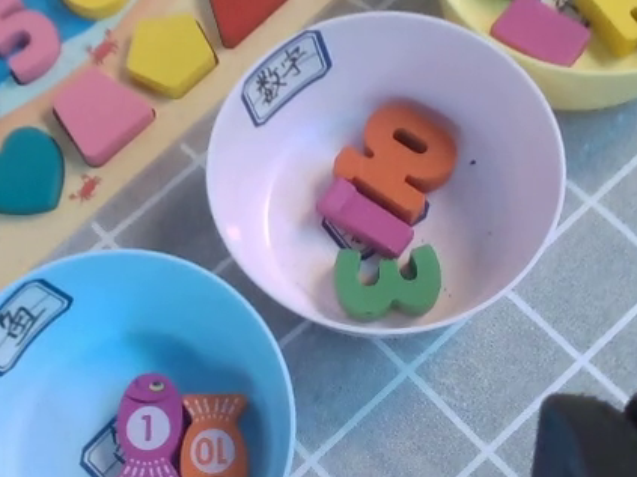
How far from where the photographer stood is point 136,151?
0.357m

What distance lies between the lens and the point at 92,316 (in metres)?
0.322

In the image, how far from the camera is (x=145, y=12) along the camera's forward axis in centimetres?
38.2

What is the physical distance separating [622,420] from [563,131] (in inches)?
10.66

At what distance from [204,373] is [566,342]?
130 mm

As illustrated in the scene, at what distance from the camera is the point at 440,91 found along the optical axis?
34.9 centimetres

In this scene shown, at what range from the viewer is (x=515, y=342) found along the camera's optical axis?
0.332 m

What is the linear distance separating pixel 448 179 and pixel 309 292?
0.226ft

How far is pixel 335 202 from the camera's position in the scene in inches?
13.42

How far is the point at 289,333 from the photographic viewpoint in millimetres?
337

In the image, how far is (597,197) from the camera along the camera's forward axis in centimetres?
35.2

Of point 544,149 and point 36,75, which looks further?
point 36,75

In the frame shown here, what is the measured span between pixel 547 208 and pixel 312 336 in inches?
3.72

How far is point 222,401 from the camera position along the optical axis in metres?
0.312

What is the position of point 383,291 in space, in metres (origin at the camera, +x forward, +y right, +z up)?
(0.328, 0.023, -0.019)

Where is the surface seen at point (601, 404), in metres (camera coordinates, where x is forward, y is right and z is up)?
(0.113, 0.034, -0.020)

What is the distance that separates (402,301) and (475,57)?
0.090 m

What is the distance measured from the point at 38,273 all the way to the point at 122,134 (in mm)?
78

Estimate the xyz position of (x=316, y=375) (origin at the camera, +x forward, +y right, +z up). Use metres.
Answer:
(0.331, -0.001, -0.050)

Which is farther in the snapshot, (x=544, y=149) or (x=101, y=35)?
(x=101, y=35)
